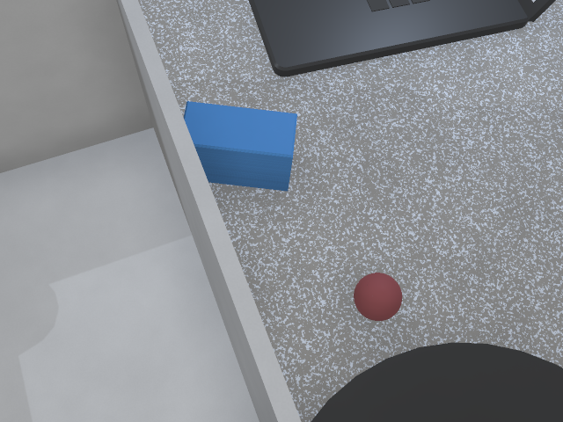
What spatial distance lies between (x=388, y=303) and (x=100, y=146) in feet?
0.783

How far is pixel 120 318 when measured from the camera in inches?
14.29

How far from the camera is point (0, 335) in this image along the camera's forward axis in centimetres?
35.4

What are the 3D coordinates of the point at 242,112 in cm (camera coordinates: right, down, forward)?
(-2.6, -6.6, 37.3)

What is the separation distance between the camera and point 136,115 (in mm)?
402

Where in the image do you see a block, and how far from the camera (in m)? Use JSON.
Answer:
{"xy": [243, 144], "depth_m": 0.363}

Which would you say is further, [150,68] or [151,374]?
[151,374]

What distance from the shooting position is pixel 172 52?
457mm

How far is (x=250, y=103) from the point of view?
440 millimetres

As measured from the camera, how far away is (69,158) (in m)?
0.408

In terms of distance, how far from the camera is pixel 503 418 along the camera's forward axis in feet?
1.135

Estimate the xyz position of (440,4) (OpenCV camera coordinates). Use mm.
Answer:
(138, -179, 478)

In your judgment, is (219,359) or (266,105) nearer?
(219,359)

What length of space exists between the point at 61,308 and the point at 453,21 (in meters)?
0.385

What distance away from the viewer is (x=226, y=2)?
0.482 m

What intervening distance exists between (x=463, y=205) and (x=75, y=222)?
0.283m

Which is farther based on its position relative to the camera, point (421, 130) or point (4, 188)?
point (421, 130)

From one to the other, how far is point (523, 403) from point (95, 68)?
13.44 inches
